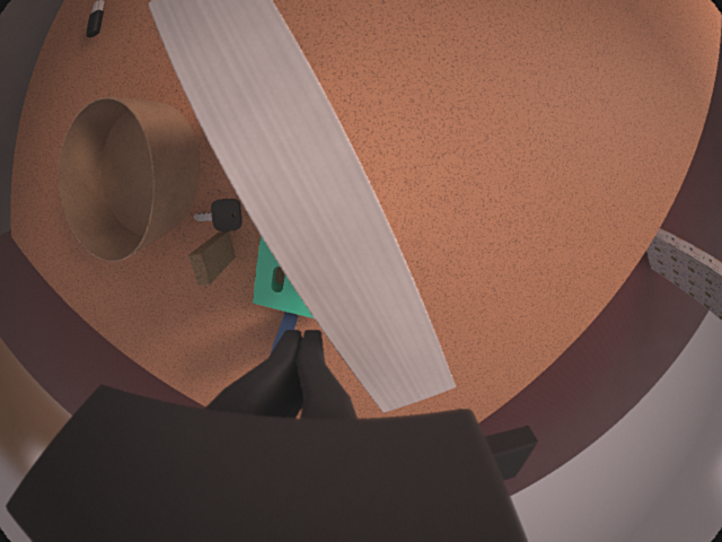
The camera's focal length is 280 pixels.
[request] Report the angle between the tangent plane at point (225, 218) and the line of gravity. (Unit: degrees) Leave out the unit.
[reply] 90
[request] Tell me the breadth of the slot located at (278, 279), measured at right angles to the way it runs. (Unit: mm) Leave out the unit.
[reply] 10
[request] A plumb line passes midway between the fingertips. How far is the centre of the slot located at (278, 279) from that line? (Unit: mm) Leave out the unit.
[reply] 54
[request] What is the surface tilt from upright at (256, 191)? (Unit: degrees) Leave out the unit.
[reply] 90
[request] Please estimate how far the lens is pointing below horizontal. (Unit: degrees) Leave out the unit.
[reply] 64
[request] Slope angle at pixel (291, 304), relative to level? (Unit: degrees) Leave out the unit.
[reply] 0
